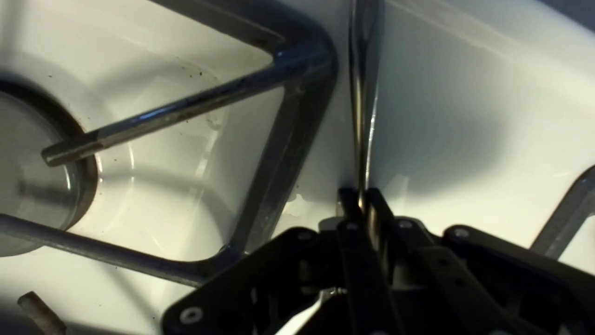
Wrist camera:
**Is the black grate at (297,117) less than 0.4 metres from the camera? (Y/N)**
Y

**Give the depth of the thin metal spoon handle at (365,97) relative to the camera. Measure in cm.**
15.1 centimetres

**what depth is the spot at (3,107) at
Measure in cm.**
14.1 centimetres

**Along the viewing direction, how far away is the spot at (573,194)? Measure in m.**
0.180 metres

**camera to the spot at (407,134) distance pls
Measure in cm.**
16.4 centimetres

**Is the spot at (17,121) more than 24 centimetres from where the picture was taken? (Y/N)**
N

